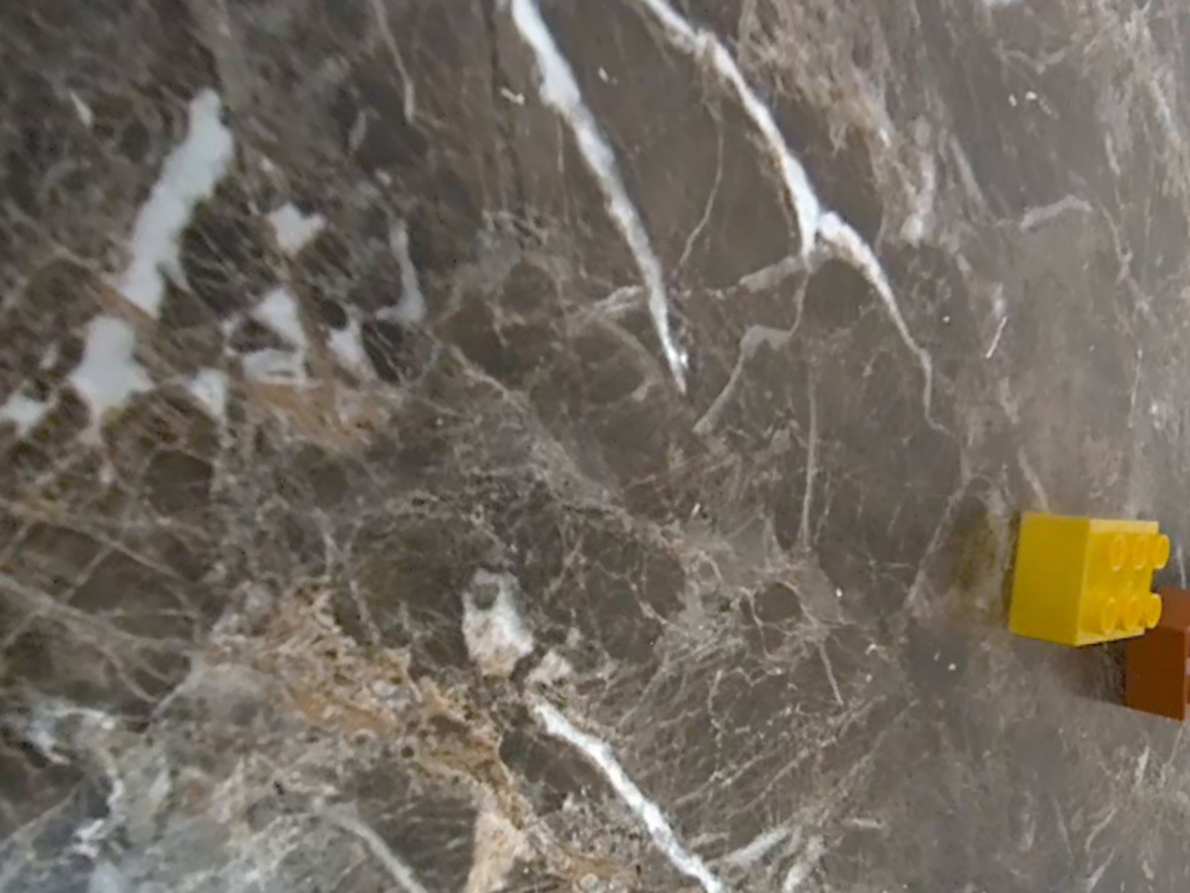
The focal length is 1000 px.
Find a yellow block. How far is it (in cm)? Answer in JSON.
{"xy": [1082, 588], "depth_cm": 26.4}
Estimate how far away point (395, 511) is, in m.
0.146
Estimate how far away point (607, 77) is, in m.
0.161
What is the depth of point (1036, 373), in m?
0.271
